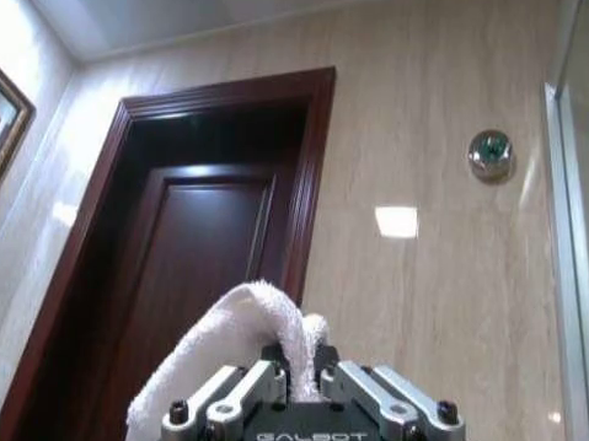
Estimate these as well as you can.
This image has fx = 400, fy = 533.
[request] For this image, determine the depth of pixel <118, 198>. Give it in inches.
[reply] 52 in.
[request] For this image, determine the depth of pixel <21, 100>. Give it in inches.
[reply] 57 in.
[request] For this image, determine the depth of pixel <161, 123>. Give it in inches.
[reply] 53 in.
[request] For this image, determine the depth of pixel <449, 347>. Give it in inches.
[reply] 30 in.
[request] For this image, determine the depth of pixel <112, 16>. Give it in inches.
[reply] 59 in.
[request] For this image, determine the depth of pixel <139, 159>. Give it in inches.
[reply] 56 in.
